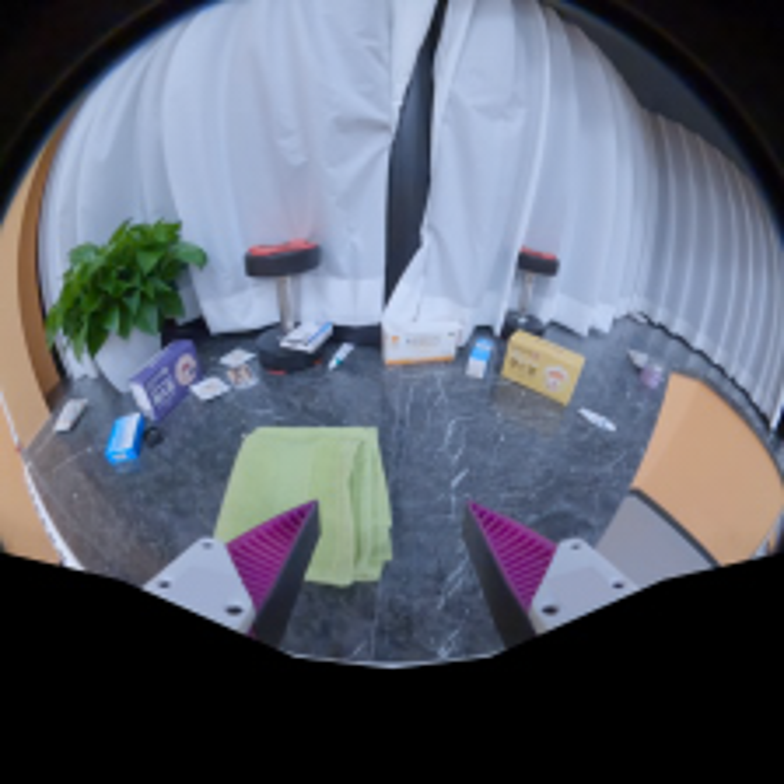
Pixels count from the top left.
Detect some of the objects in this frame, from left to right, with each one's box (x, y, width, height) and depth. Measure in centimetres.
purple box: [130, 340, 70, 84]; 51.1 cm
white packet: [189, 378, 42, 24]; 56.7 cm
green towel: [214, 427, 178, 161]; 35.1 cm
white packet: [220, 350, 36, 18]; 68.0 cm
white packet: [228, 364, 31, 24]; 62.0 cm
red and black stool: [245, 242, 77, 132]; 51.9 cm
white cardboard box: [382, 322, 80, 42]; 68.1 cm
yellow box: [500, 332, 84, 74]; 60.6 cm
red and black stool: [500, 248, 60, 92]; 69.6 cm

